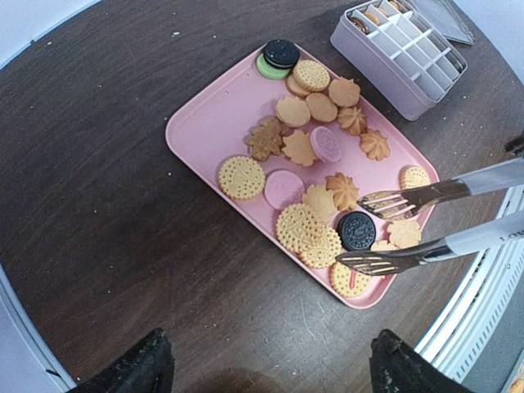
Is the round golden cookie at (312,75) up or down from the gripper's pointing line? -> For pointing at the round golden cookie at (312,75), the required vertical shift in the gripper's own frame is up.
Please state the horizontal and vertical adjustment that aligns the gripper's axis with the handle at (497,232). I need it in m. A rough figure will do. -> Aligning the claw with the handle at (497,232) in gripper coordinates takes 0.11 m to the right and 0.03 m up.
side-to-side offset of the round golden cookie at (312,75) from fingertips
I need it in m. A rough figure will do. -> Roughly 0.05 m to the right.
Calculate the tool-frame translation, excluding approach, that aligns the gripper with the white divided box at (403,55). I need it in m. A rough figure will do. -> The sideways and vertical offset from the gripper's axis to the white divided box at (403,55) is 0.19 m to the right and 0.15 m up.
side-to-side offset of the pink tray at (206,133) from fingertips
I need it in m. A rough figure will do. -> Roughly 0.07 m to the left.
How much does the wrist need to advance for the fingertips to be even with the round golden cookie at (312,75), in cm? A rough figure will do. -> The round golden cookie at (312,75) is 29 cm ahead.
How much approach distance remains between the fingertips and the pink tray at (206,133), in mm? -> 236 mm more.
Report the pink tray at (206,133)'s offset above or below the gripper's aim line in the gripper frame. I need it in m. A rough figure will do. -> The TCP, moving up or down in the gripper frame to center on the pink tray at (206,133), needs to go 0.04 m up.
